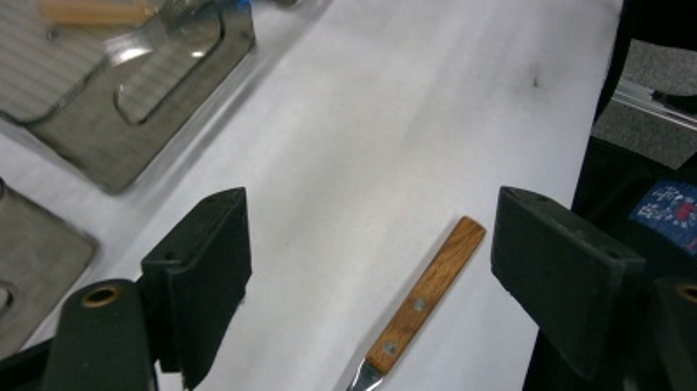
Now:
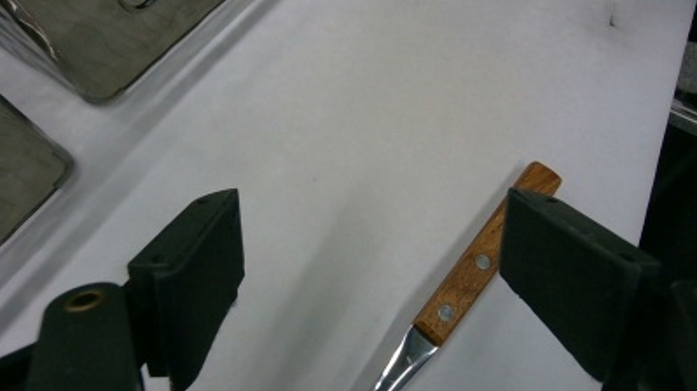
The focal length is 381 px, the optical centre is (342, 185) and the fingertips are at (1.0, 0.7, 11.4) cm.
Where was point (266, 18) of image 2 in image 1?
[244, 107]
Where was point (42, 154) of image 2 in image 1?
[76, 244]
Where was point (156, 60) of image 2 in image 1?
[158, 151]
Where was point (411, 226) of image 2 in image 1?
[365, 276]
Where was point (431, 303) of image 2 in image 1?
[379, 341]
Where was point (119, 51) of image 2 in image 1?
[128, 153]
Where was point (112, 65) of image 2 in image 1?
[124, 161]
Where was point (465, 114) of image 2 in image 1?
[409, 177]
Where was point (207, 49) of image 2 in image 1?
[197, 139]
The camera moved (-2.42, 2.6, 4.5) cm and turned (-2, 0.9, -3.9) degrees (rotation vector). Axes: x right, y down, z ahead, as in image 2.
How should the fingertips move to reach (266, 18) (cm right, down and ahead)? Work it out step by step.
Same point in image 1: (244, 107)
Lens distortion: small
With the camera's turn undone = (244, 107) rotated by (2, -0.9, 3.9) degrees = (243, 86)
Shift in y = 86 - 18 = 68 px
Pixels from centre = 86 - 185 = -99 px
Depth = (focal length * move down - pixels from centre * move ahead) / shift = (381 * 2.6 - (-99) * 4.5) / 68 = (990.6 - (-445.5)) / 68 = 1436.1 / 68 = 21.1 cm
Right of the camera = (x - centre x) * depth / focal length = (266 - 342) * 21.1 / 381 = -4.2 cm
Down from the camera = (y - centre y) * depth / focal length = (18 - 185) * 21.1 / 381 = -9.2 cm
Offset = (right, down, depth) - fingertips = (-4.2, -9.2, 21.1) - (1.0, 0.7, 11.4) = (-5.2, -9.9, 9.7) cm
If I closed now, would that point be between the fingertips? no
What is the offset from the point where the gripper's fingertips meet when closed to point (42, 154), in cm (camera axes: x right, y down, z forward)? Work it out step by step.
Same point in image 1: (76, 244)
Lens distortion: small
With the camera's turn undone = (76, 244) rotated by (2, -0.9, 3.9) degrees = (65, 213)
Shift in y = 213 - 154 = 59 px
Pixels from centre = 213 - 185 = 28 px
Depth = (focal length * move down - pixels from centre * move ahead) / shift = (381 * 2.6 - 28 * 4.5) / 59 = (990.6 - 126) / 59 = 864.6 / 59 = 14.7 cm
Right of the camera = (x - centre x) * depth / focal length = (42 - 342) * 14.7 / 381 = -11.6 cm
Down from the camera = (y - centre y) * depth / focal length = (154 - 185) * 14.7 / 381 = -1.2 cm
Offset = (right, down, depth) - fingertips = (-11.6, -1.2, 14.7) - (1.0, 0.7, 11.4) = (-12.6, -1.9, 3.3) cm
If I closed now, would that point be between the fingertips? no
